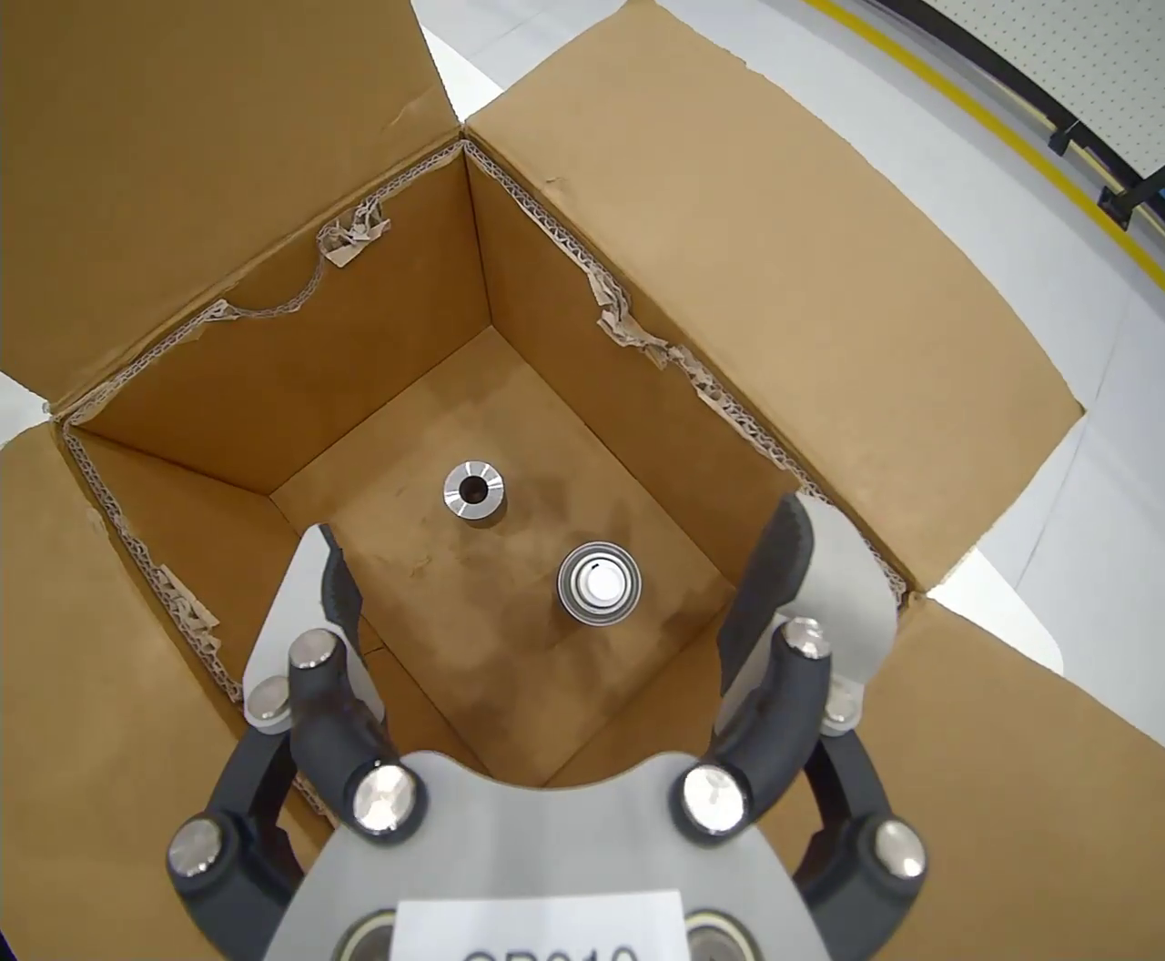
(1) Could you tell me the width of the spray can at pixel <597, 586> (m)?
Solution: 0.044
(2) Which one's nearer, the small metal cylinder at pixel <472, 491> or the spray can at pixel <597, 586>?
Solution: spray can
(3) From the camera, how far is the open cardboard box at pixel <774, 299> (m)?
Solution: 0.189
